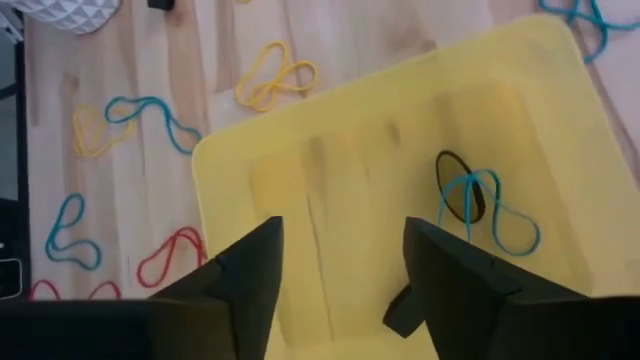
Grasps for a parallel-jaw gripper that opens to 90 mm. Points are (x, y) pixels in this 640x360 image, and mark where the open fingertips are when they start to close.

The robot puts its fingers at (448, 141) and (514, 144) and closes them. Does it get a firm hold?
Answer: No

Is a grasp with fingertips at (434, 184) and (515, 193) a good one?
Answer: Yes

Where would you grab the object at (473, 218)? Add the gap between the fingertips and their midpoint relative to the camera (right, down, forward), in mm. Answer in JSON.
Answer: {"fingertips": [[443, 196], [494, 178]], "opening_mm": 37, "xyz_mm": [109, 6, 236]}

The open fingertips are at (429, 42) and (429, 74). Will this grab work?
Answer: Yes

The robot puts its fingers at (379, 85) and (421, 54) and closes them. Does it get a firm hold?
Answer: No

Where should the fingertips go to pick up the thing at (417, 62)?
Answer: [[421, 46], [433, 74]]

